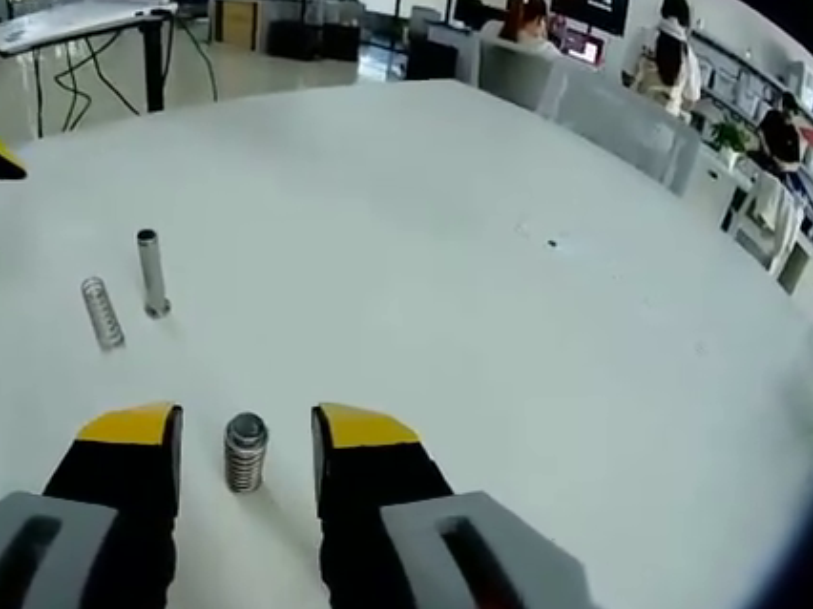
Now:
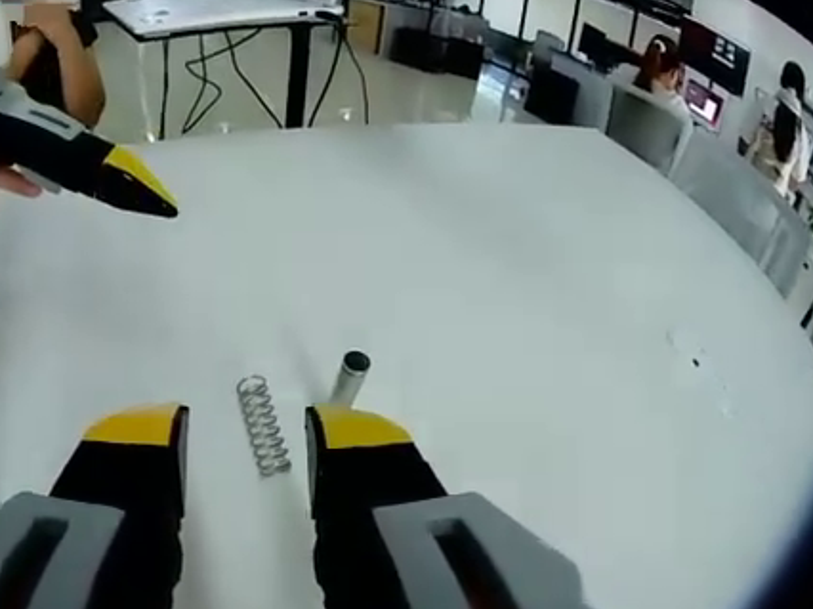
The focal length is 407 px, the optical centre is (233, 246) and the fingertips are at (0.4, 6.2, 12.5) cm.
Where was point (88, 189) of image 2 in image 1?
out of view
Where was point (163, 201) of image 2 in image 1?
[15, 167]
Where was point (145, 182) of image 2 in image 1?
[3, 155]
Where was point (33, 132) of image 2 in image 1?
out of view
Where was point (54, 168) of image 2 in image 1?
out of view
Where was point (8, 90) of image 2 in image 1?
out of view
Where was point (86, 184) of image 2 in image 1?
out of view
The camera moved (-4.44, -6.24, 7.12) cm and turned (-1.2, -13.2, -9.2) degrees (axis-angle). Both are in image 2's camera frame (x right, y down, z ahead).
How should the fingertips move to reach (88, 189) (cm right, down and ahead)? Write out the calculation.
Match in image 1: out of view, so can't triangulate
Estimated depth ≈ 19.5 cm
Right of the camera ≈ -7.3 cm
Down from the camera ≈ -2.8 cm
From the fingertips = (right, down, depth) - fingertips = (-7.3, -2.8, 19.5) - (0.4, 6.2, 12.5) = (-7.7, -9.0, 7.0) cm
Would the fingertips close on that exact spot? no
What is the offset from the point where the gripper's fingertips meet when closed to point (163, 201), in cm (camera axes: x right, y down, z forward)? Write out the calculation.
Match in image 1: (15, 167)
Lens distortion: too large to triangulate
Estimated depth ≈ 19.8 cm
Right of the camera = (x - centre x) · depth / focal length = (163 - 233) · 19.8 / 407 = -3.4 cm
Down from the camera = (y - centre y) · depth / focal length = (201 - 246) · 19.8 / 407 = -2.2 cm
From the fingertips = (right, down, depth) - fingertips = (-3.4, -2.2, 19.8) - (0.4, 6.2, 12.5) = (-3.8, -8.4, 7.3) cm
Would the fingertips close on that exact spot? no
